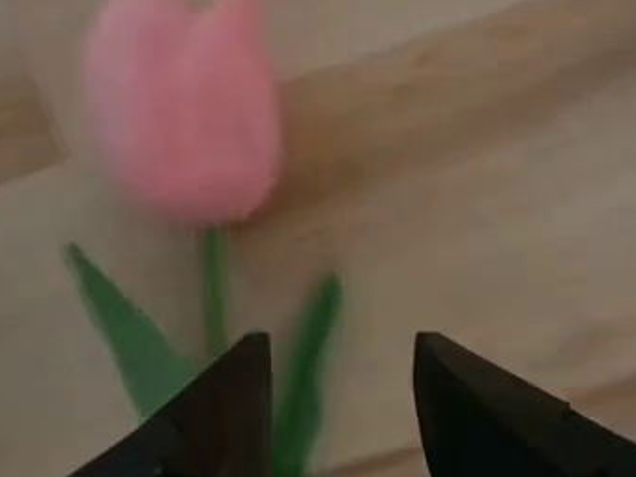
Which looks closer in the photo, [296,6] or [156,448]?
[156,448]

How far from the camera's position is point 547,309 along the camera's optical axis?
14.7 cm

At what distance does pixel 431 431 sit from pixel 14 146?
0.11m

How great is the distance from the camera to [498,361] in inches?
5.84

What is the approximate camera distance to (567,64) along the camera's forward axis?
13.8 centimetres

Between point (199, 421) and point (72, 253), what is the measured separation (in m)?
0.09

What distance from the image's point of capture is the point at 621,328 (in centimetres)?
14.8

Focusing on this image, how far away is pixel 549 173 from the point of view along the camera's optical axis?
0.14m

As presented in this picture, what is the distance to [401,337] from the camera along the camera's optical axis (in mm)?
146

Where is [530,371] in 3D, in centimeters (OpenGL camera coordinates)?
(5.2, -3.2, -14.9)

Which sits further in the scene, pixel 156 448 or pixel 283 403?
pixel 283 403

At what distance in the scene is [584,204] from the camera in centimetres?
14.3

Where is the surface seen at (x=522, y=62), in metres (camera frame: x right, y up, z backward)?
(0.046, 0.039, -0.138)

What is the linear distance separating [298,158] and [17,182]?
0.07m

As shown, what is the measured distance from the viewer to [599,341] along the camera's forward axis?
0.15 metres

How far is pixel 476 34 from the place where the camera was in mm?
136

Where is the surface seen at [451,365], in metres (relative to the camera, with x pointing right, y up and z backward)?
(0.019, -0.018, -0.087)

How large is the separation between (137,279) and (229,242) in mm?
24

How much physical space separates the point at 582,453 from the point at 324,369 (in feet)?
0.29

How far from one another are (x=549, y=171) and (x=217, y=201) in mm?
76

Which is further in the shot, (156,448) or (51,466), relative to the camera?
(51,466)
